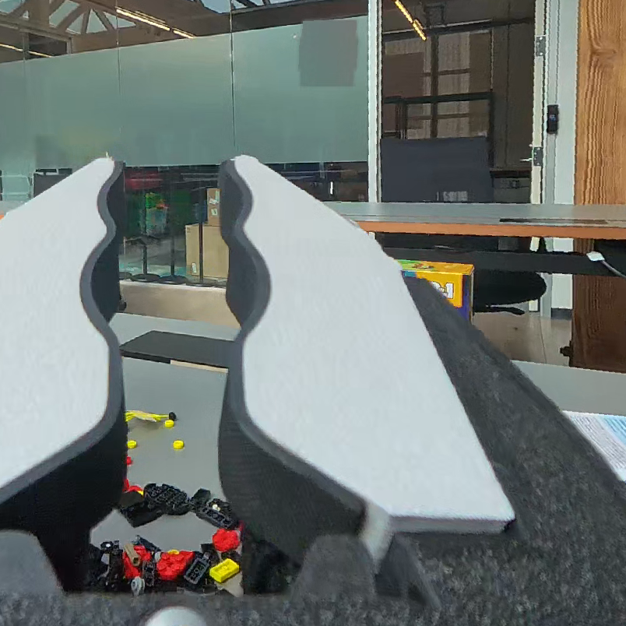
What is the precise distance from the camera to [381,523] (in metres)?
0.070

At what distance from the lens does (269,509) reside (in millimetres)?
77

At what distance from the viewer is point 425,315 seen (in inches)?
3.70

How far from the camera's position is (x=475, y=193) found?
279.1 centimetres

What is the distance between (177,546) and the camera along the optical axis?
393 mm

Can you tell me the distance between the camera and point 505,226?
1821mm

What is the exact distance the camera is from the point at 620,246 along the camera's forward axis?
1.836 metres

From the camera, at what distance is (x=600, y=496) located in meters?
0.077

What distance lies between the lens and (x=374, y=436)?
77mm
